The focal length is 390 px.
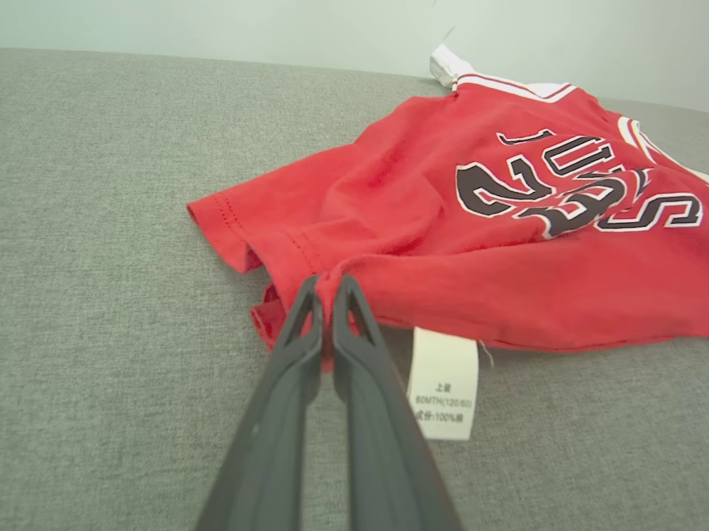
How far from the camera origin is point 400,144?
0.231 metres

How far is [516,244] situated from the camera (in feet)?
0.604

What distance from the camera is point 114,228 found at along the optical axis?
170mm

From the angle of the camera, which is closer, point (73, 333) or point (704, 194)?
point (73, 333)

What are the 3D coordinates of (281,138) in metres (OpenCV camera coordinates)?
(-0.046, -0.080, 0.238)

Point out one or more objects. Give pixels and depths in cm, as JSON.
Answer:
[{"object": "garment", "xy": [530, 234], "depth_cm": 18.9}]

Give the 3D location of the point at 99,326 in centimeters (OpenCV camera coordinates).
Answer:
(-9.9, 2.4, 14.3)

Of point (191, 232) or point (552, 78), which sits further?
point (552, 78)

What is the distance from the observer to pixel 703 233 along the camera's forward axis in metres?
0.237

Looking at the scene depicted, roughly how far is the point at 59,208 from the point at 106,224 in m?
0.026

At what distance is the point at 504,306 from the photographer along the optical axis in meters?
0.161

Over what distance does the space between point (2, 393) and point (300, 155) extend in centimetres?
17.7

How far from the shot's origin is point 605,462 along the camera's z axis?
0.542 feet

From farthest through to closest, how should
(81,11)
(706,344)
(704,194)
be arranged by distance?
(81,11), (704,194), (706,344)

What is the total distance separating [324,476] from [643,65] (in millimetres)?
745

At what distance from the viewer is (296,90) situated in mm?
290

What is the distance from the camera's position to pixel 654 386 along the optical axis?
0.190m

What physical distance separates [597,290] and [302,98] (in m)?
0.225
